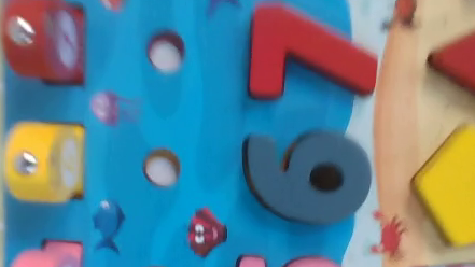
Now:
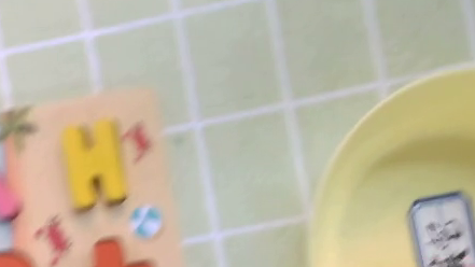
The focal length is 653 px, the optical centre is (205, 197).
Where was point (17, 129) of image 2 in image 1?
out of view
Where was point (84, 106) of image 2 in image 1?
out of view
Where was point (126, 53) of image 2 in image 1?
out of view
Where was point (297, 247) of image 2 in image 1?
out of view
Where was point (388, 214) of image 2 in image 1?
out of view
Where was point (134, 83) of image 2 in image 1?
out of view
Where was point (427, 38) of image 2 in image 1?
out of view
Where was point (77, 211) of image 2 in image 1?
out of view
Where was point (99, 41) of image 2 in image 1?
out of view
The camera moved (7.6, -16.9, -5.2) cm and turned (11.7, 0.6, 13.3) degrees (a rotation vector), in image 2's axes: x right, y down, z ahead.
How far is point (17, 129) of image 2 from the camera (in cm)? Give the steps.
Match in image 1: out of view, so can't triangulate
Depth ~ 29.5 cm
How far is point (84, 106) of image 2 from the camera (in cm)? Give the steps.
Match in image 1: out of view, so can't triangulate
Depth ~ 29.3 cm
